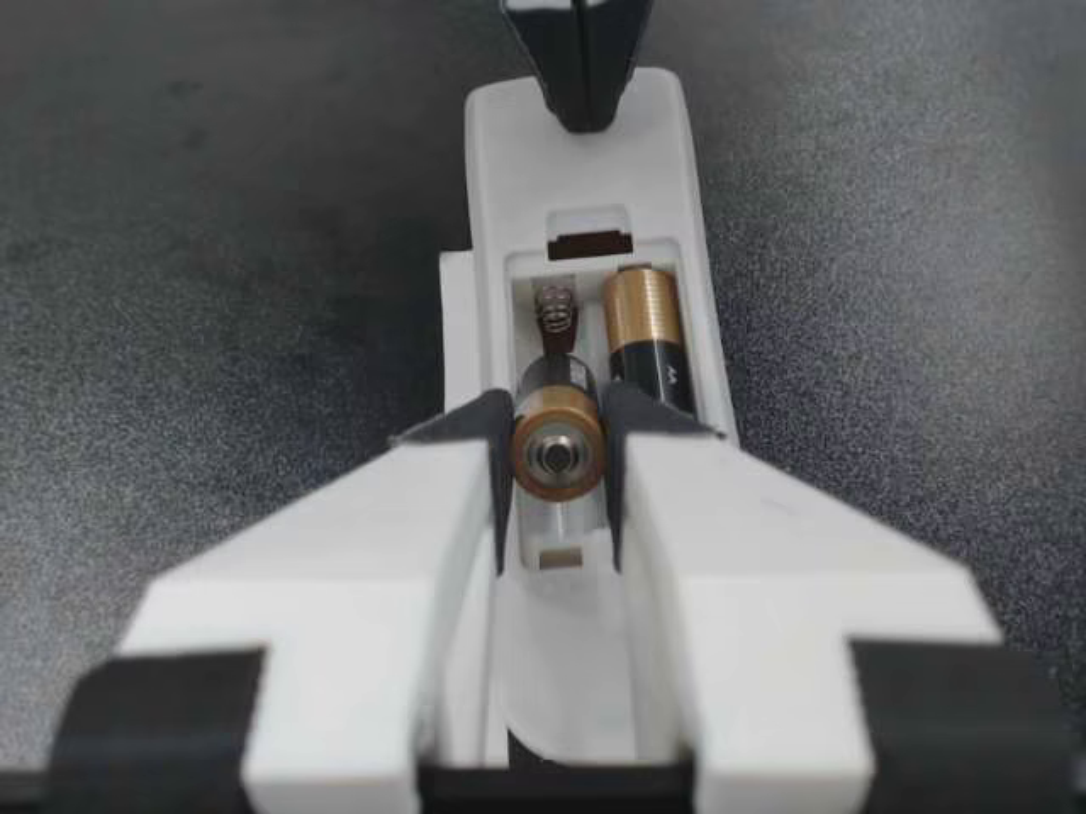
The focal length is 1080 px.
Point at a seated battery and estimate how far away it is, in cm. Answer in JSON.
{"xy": [649, 340], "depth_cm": 19.4}
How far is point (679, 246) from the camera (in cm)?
20.1
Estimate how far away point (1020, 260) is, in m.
0.225
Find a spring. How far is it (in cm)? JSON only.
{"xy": [552, 309], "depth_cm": 20.3}
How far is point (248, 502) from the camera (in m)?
0.210
